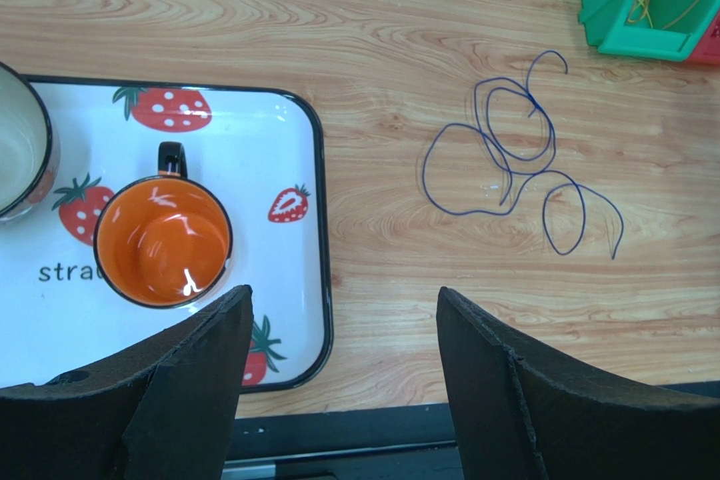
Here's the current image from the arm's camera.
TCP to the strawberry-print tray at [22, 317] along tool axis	3 in
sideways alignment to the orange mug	6 in left
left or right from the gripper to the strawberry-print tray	Left
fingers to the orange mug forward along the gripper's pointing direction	6 in
